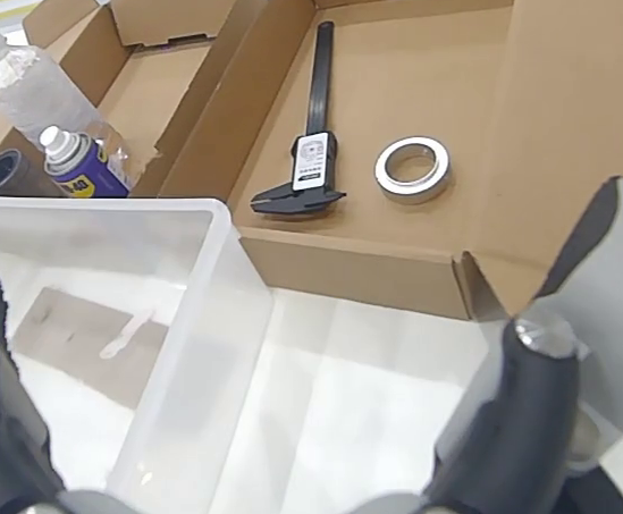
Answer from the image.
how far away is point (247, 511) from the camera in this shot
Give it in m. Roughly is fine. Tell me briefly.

Point (247, 511) has a depth from the camera of 0.31 m.

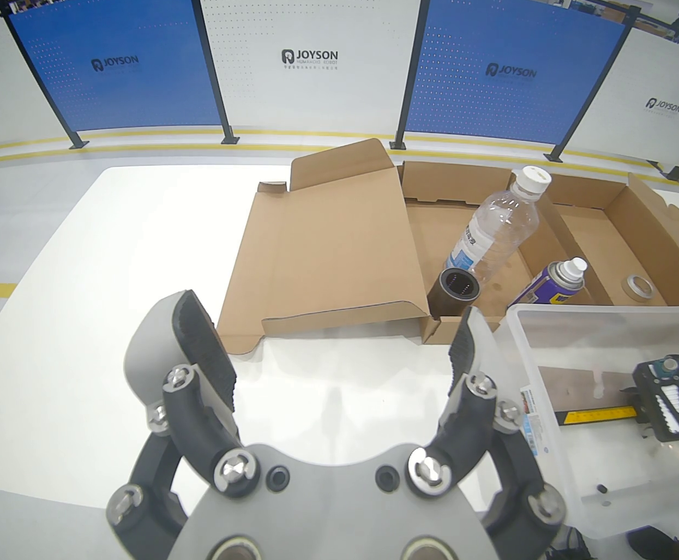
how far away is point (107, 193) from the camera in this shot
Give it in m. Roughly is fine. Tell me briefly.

Point (107, 193) has a depth from the camera of 0.51 m.

